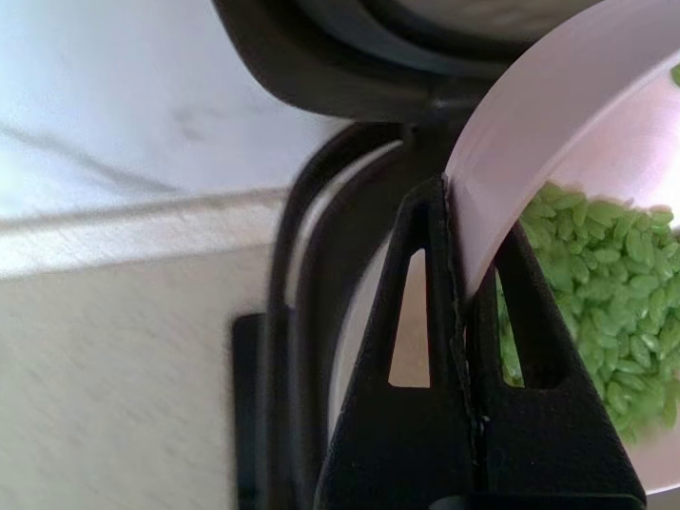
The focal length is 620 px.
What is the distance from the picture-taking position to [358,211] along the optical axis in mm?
270

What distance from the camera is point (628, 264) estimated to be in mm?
167

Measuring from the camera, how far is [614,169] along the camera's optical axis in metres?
0.17

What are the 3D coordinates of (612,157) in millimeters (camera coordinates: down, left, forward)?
(-27, -75, 164)

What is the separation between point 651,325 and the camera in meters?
0.17

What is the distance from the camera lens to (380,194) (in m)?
0.27

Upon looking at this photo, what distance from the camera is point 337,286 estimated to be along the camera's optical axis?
0.26 metres

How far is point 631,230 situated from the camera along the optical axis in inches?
6.55

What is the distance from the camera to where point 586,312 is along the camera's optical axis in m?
0.17

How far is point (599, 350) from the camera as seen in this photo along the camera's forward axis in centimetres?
16.8
